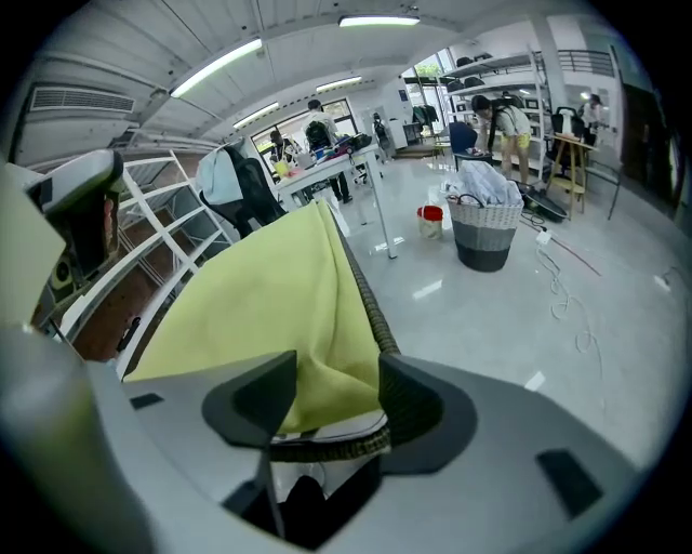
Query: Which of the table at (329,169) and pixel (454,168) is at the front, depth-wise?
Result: The nearer one is the table at (329,169).
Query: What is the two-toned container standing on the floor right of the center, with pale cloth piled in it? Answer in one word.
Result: Basket
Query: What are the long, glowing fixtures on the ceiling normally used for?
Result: Lighting the room
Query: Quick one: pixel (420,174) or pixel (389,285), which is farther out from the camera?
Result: Pixel (420,174) is the farther one.
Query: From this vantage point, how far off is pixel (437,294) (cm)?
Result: The depth is 84.1 centimetres.
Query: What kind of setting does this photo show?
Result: It shows a bright indoor workspace with a shiny pale floor, shelves and several people.
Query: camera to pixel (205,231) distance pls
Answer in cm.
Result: Looks like 205.0 centimetres.
